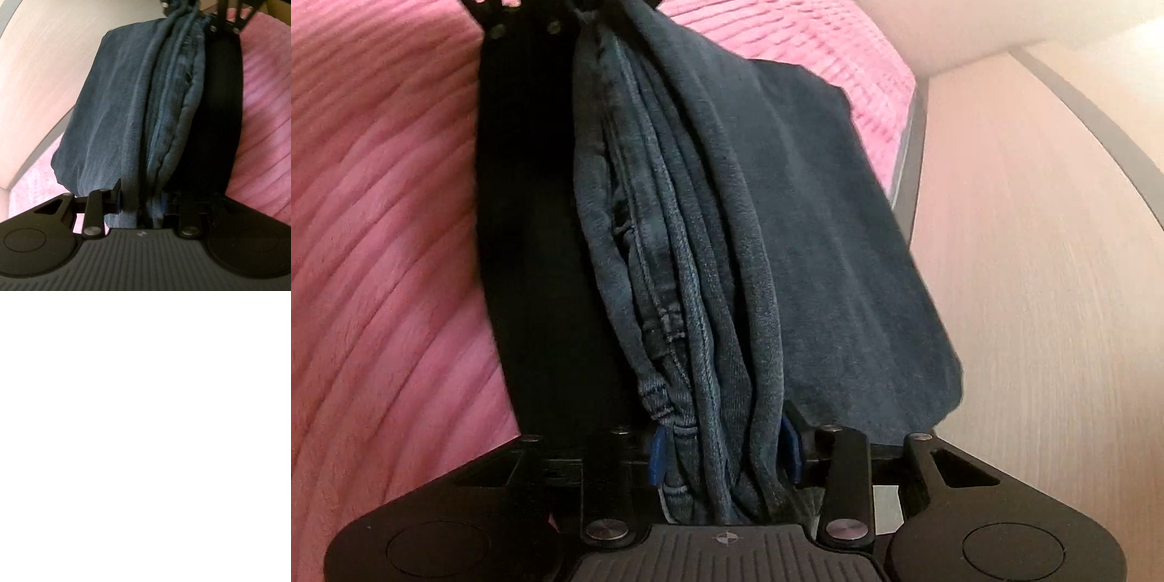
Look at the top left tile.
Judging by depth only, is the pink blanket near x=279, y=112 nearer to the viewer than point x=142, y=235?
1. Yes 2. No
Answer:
2. No
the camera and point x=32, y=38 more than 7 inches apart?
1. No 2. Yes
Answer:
2. Yes
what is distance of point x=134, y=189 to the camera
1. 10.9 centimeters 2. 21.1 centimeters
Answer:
1. 10.9 centimeters
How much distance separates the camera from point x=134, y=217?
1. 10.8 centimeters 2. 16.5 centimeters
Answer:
1. 10.8 centimeters
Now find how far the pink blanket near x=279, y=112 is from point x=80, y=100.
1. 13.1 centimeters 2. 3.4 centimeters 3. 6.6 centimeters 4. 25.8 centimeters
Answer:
4. 25.8 centimeters
